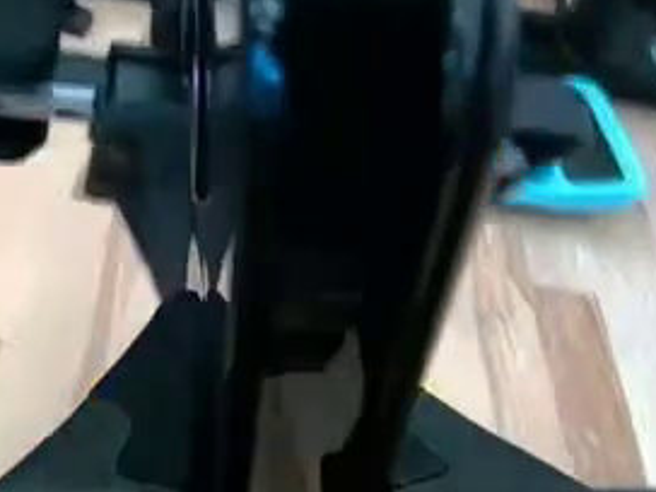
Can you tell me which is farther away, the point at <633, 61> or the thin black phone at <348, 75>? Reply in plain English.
Depth comparison of the point at <633, 61> and the thin black phone at <348, 75>: the farther is the point at <633, 61>.
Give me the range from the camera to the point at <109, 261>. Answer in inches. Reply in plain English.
The camera is separated from the point at <109, 261> by 13.9 inches.
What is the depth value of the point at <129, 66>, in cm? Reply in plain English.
From the viewpoint of this photo, the point at <129, 66> is 19.3 centimeters away.
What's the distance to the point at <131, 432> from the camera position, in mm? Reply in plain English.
The point at <131, 432> is at a depth of 64 millimeters.
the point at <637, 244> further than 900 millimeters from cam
No
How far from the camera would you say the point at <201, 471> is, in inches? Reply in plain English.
In this image, the depth of the point at <201, 471> is roughly 2.5 inches.
